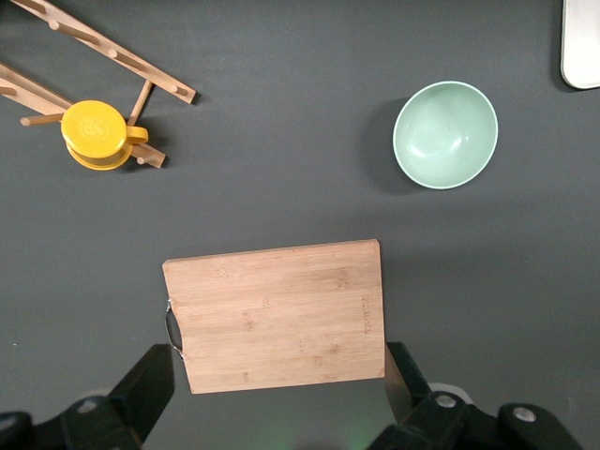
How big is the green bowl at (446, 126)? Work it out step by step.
True span ~ 13.5 cm
Edge pixels: (406, 173), (484, 95)
Apparent span = sqrt((484 - 406)**2 + (173 - 95)**2) = 110 px
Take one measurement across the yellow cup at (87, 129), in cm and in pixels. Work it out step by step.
True span ~ 8.6 cm
Edge pixels: (65, 114), (128, 157)
Apparent span = sqrt((128 - 65)**2 + (157 - 114)**2) = 76 px
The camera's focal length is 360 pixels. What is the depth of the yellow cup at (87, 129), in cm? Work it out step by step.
Distance from the camera = focal length * true span / apparent span = 360 * 8.6 / 76 = 40.7 cm
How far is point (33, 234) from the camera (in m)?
0.55
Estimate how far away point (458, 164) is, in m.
0.50
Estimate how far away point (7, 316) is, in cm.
58.9
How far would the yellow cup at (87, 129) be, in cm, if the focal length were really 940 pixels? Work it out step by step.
Distance from the camera = focal length * true span / apparent span = 940 * 8.6 / 76 = 106.4 cm
